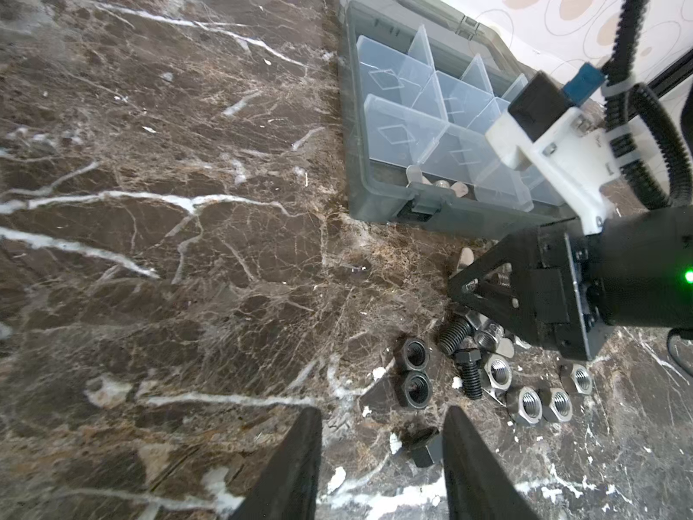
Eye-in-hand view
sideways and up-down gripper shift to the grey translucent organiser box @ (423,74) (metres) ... right 0.039; up 0.108
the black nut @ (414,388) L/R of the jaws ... right
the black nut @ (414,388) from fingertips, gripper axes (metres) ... right 0.023; down 0.074; forward 0.076
